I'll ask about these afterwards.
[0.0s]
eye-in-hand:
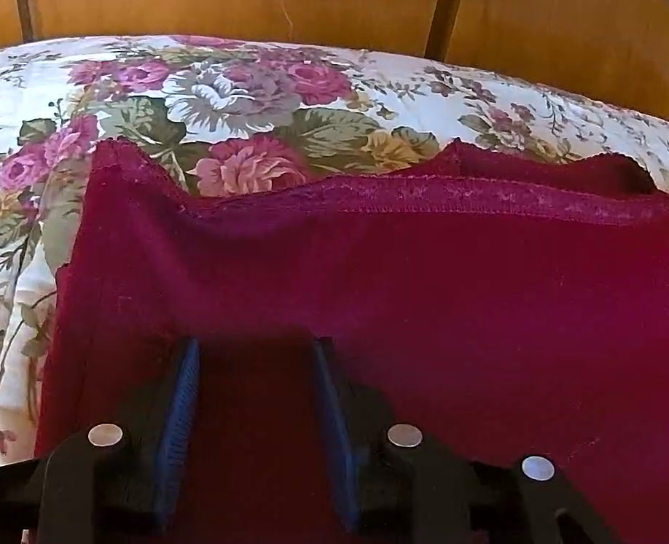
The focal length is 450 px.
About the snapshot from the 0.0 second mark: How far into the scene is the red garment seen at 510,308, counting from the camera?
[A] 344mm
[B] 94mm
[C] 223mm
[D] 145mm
D
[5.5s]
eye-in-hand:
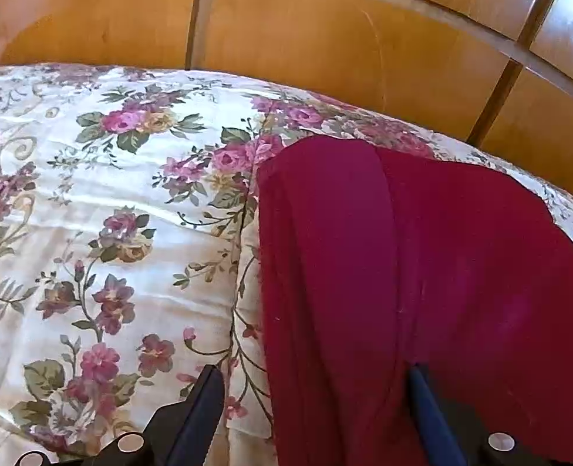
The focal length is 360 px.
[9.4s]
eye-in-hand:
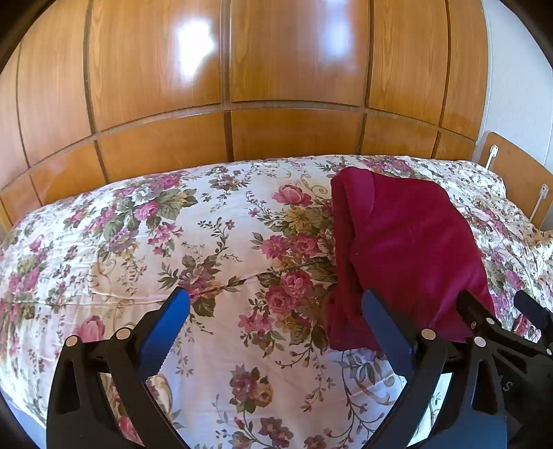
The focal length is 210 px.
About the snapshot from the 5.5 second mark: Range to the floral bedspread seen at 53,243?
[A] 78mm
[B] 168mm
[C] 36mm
B
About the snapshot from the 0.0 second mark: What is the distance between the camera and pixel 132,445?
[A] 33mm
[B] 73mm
B
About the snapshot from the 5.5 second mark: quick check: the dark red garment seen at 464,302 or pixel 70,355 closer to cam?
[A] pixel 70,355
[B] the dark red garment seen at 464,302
A
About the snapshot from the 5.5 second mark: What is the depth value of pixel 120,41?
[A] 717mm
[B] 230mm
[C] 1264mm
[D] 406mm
D
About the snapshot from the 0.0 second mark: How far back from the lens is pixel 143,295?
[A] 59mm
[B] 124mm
B
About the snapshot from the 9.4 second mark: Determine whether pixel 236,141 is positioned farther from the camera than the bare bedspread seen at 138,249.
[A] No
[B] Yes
B
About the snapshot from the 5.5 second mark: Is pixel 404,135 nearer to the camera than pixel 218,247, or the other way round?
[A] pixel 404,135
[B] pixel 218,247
B
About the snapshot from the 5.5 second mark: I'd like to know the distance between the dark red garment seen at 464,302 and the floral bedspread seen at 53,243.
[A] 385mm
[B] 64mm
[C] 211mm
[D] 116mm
C
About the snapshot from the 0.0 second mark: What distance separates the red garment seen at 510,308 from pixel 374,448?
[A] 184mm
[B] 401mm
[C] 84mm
C
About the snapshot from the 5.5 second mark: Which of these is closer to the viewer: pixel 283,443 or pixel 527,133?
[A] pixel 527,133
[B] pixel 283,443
B
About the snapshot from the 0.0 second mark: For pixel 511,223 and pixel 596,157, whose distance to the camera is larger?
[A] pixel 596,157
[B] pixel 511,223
A
